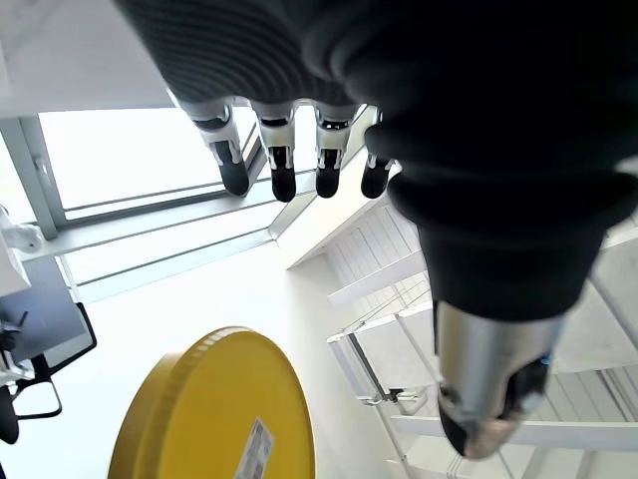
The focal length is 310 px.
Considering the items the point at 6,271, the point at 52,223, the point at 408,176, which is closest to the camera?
the point at 408,176

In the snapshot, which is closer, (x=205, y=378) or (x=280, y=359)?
(x=205, y=378)

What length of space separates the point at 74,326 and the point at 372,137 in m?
1.371

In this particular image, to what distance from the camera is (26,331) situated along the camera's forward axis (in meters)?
1.008

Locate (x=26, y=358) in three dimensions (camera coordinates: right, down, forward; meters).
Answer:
(-0.950, 0.329, 0.977)

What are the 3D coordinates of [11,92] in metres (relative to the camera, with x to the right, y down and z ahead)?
(-0.690, -0.363, 0.669)

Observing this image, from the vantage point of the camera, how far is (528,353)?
7.2 centimetres

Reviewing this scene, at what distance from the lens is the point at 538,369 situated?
0.077 meters

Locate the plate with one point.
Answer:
(214, 409)

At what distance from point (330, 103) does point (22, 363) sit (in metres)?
1.388

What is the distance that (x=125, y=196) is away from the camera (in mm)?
1901

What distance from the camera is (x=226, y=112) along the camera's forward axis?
0.362 feet

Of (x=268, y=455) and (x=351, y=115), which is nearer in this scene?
(x=351, y=115)

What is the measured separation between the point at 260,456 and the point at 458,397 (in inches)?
6.94

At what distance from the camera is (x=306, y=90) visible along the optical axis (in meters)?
0.091

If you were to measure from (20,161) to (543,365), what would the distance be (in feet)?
5.737

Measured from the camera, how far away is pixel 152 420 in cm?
16.6

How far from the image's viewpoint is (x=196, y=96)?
97mm
